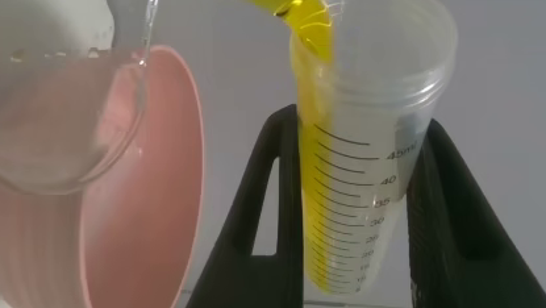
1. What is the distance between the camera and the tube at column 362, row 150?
103 mm
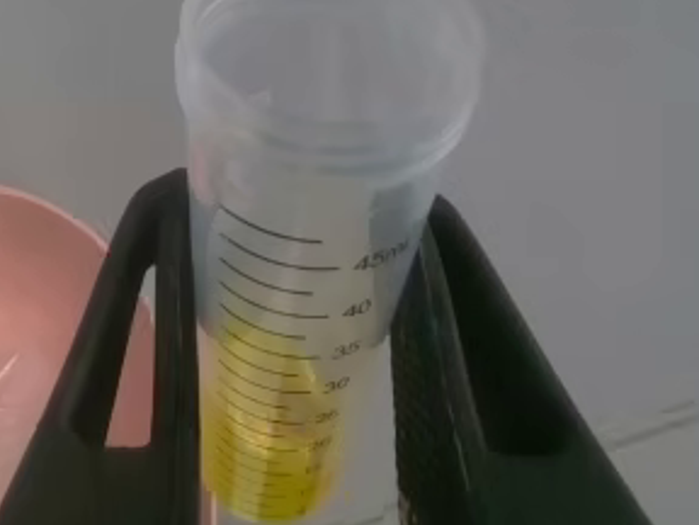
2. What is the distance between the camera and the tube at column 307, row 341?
114 mm
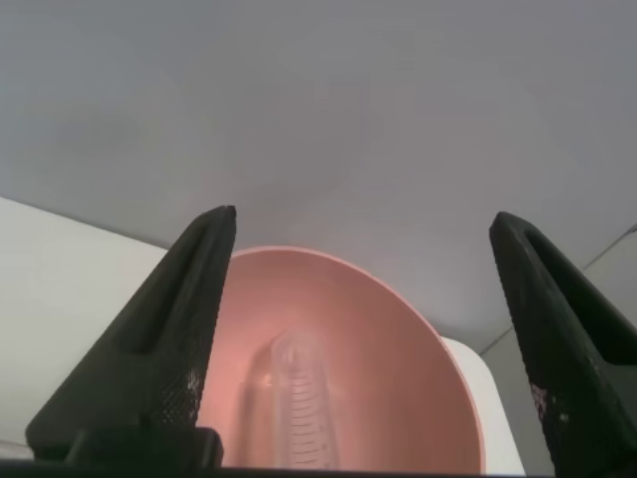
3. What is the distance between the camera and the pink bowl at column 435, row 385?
217 mm
